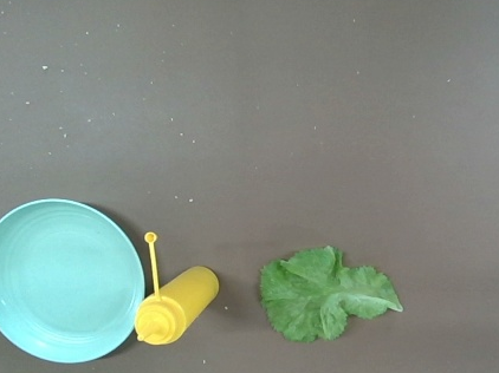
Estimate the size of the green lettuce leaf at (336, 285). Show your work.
Physical size ≈ 13.9 cm
Edge pixels: (268, 314), (375, 270)
Apparent size = √((375 - 268)² + (314 - 270)²) = 116 px
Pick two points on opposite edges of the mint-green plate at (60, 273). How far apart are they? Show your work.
Physical size ≈ 19.7 cm
Edge pixels: (60, 200), (60, 361)
Apparent size = 361 - 200 = 161 px
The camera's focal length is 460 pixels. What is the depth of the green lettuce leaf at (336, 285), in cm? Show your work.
Distance = focal length · physical size / apparent size = 460 · 13.9 / 116 = 55.1 cm
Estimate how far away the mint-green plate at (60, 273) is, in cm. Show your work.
Distance = focal length · physical size / apparent size = 460 · 19.7 / 161 = 56.3 cm
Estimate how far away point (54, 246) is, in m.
0.547
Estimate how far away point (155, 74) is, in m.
0.520
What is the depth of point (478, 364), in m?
0.565
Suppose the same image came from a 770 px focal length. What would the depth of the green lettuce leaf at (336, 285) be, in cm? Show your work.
Distance = focal length · physical size / apparent size = 770 · 13.9 / 116 = 92.3 cm
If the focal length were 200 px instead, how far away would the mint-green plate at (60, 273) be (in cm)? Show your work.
Distance = focal length · physical size / apparent size = 200 · 19.7 / 161 = 24.5 cm
